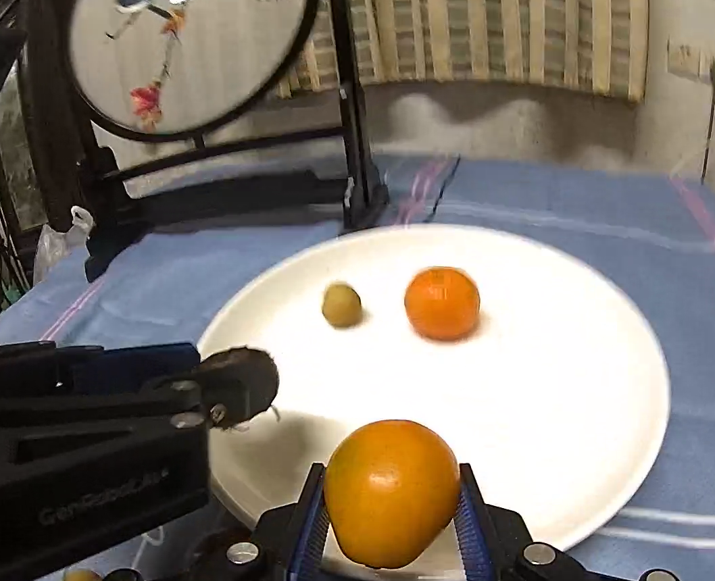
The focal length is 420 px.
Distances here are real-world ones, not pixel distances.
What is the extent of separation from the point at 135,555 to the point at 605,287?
1.001 ft

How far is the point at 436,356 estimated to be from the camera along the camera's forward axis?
9.27 inches

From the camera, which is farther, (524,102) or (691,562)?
(524,102)

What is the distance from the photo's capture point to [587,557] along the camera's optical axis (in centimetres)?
12.4

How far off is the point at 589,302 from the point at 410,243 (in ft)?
0.445

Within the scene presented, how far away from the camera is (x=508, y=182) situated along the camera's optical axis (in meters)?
0.473

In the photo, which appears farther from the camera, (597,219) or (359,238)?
(597,219)

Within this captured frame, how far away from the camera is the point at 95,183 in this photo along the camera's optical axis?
441mm

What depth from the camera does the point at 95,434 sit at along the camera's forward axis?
0.200ft

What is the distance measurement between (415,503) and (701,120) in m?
1.116

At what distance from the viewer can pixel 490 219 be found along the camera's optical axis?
394 mm

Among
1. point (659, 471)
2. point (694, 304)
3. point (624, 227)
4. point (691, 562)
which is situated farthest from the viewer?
point (624, 227)

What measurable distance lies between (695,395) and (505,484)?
0.454ft

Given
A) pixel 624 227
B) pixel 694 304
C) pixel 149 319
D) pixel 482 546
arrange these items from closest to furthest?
pixel 482 546 → pixel 694 304 → pixel 149 319 → pixel 624 227

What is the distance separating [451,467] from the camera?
9.8 cm

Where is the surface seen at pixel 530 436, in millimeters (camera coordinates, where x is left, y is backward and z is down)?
(-83, -178, 68)

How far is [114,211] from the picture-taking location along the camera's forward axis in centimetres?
47.4

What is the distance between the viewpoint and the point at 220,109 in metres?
0.381

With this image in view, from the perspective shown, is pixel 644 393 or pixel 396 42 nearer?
pixel 644 393

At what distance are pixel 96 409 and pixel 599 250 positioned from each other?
14.70 inches

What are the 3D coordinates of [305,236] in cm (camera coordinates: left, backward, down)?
(5.3, -41.5, -5.5)

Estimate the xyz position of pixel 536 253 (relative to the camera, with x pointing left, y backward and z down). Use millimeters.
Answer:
(-123, -271, -29)

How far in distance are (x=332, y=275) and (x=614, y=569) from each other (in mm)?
252
